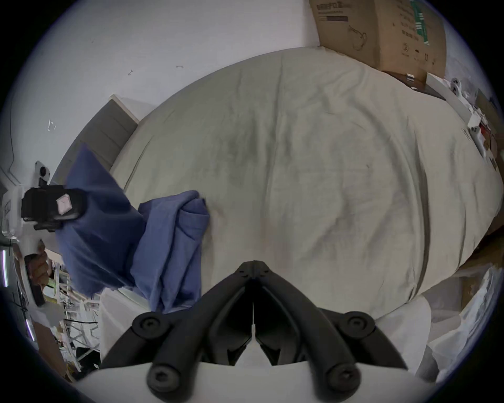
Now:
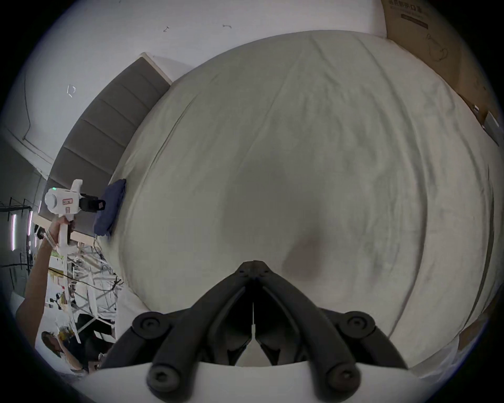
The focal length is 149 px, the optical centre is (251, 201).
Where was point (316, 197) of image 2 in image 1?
[197, 188]
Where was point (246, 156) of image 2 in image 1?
[170, 174]
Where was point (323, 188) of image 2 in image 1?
[201, 182]
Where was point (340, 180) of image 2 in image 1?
[211, 174]
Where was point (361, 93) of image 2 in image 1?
[248, 109]
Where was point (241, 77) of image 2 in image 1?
[180, 117]
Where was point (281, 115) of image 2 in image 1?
[192, 144]
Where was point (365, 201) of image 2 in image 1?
[224, 181]
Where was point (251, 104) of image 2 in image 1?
[179, 139]
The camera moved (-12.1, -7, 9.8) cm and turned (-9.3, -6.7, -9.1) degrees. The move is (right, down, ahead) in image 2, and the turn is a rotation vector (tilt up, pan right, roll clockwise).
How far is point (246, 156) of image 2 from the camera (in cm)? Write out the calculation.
Same point in image 1: (170, 174)
Lens distortion: too large to triangulate
Estimated depth ≈ 19.6 cm
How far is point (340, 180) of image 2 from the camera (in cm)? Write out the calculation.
Same point in image 1: (211, 174)
Lens distortion: too large to triangulate
Estimated depth ≈ 13.8 cm
